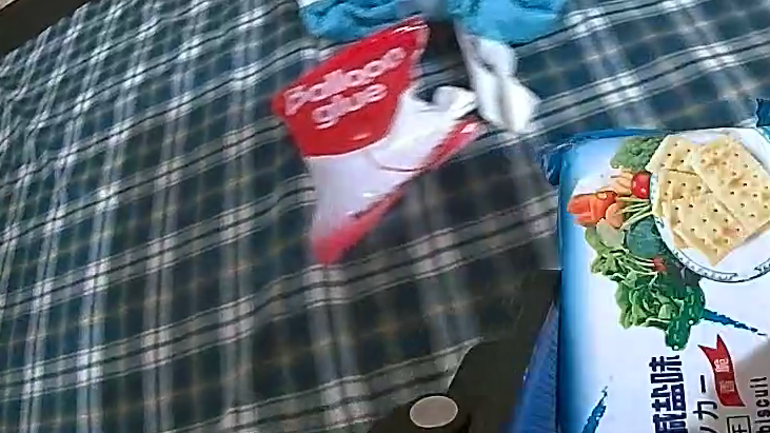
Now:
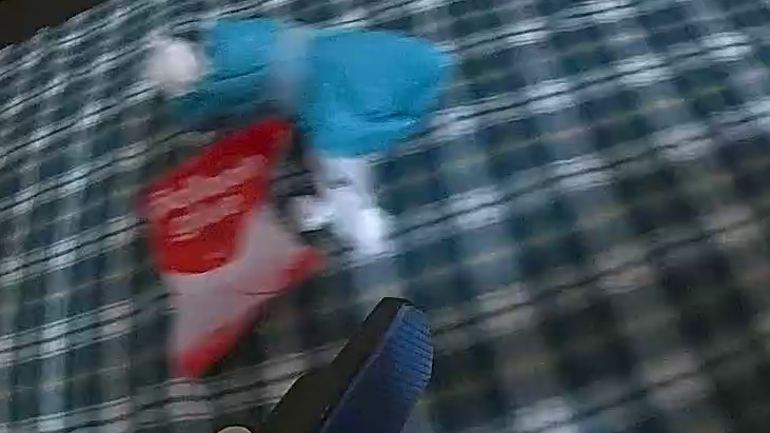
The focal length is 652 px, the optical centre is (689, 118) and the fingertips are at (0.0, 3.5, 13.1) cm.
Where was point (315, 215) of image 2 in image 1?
[460, 101]
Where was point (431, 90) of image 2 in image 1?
out of view
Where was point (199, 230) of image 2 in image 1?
[340, 117]
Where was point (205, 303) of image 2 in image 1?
[346, 188]
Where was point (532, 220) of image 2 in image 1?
[670, 97]
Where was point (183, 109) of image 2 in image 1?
[312, 17]
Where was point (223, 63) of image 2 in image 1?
out of view
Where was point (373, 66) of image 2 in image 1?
out of view
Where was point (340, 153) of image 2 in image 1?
[490, 36]
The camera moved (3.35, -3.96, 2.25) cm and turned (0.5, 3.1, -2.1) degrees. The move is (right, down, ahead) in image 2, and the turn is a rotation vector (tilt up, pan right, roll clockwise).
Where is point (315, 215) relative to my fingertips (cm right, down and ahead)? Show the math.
In image 1: (460, 101)
Lens distortion: too large to triangulate
Estimated depth: about 19.5 cm
Right of the camera: about -12.8 cm
Down from the camera: about 3.3 cm
From the fingertips = (right, down, depth) - fingertips = (-12.8, 3.3, 19.5) - (0.0, 3.5, 13.1) = (-12.8, -0.2, 6.4) cm
Would closing now pinch that exact spot? no
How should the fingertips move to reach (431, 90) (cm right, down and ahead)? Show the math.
In image 1: out of view, so can't triangulate
Estimated depth: about 22.6 cm
Right of the camera: about -9.5 cm
Down from the camera: about -1.1 cm
From the fingertips = (right, down, depth) - fingertips = (-9.5, -1.1, 22.6) - (0.0, 3.5, 13.1) = (-9.5, -4.6, 9.5) cm
Would closing now pinch that exact spot? no
